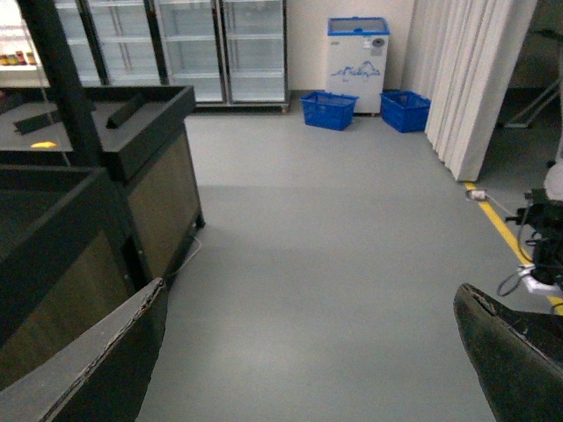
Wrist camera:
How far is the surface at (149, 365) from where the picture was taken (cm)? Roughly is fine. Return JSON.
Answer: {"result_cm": 9}
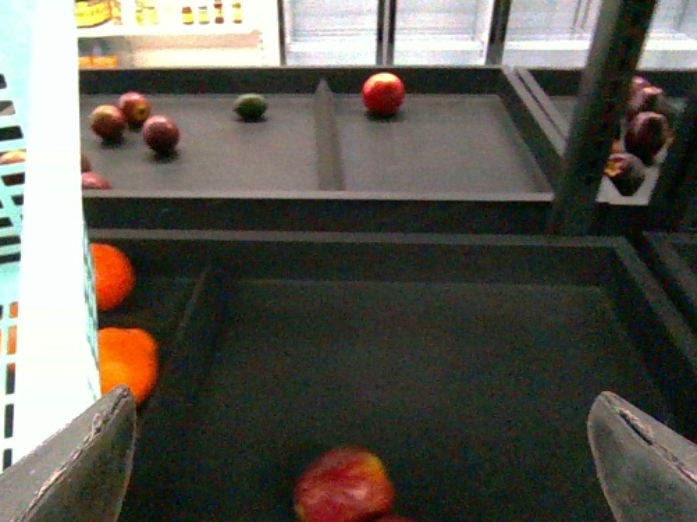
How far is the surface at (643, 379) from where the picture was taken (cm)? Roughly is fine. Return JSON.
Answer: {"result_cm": 68}
